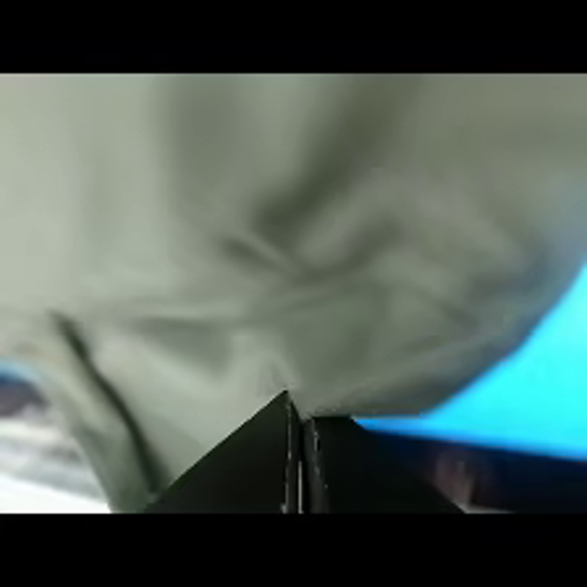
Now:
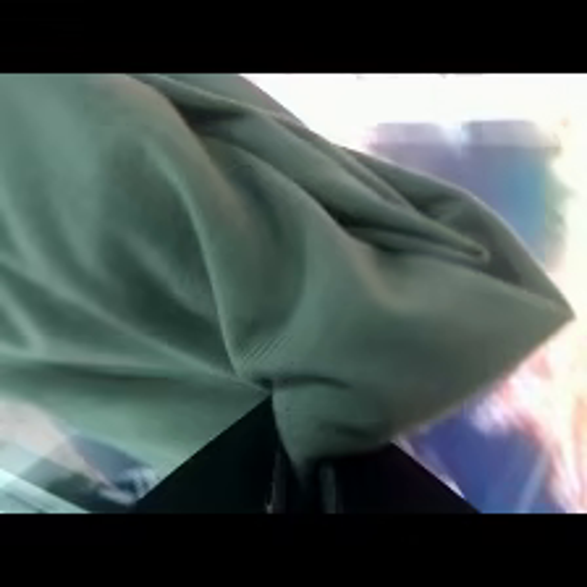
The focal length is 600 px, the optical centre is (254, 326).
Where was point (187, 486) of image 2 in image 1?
on the gripper
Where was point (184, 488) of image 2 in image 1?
on the gripper
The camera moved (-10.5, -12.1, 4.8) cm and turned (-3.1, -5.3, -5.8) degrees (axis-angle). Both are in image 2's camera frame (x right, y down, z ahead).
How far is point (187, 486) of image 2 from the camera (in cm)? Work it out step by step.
Match in image 1: it moves with the camera, so can't triangulate
Depth by eye ≈ 11.1 cm
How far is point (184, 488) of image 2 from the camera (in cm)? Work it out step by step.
Match in image 1: it moves with the camera, so can't triangulate
Depth by eye ≈ 11.0 cm
